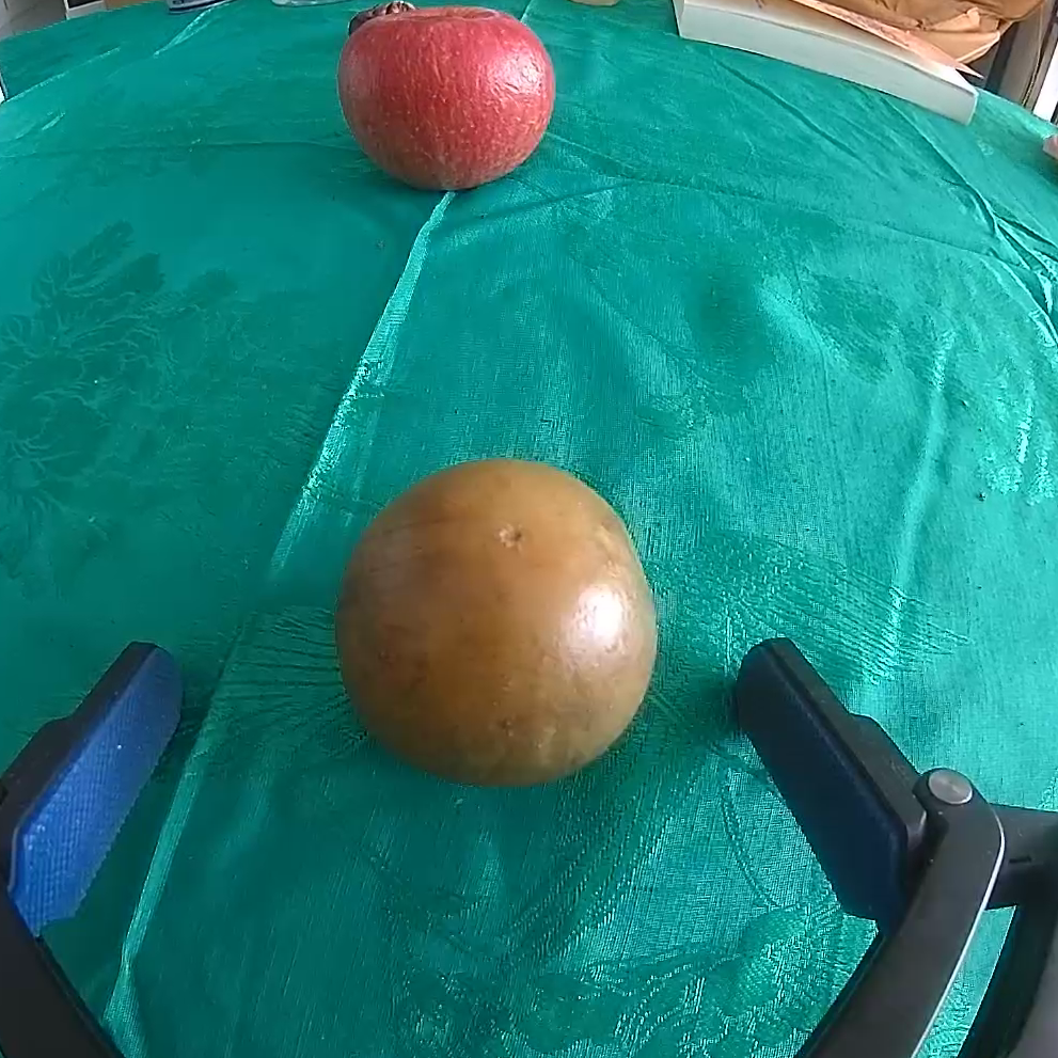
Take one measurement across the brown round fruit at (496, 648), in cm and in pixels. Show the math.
True span: about 4.5 cm
Edge pixels: (496, 459), (496, 786)
Span in pixels = 786 - 459 = 327 px
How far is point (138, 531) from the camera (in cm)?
13.1
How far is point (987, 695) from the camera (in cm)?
10.1
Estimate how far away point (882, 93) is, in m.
0.30
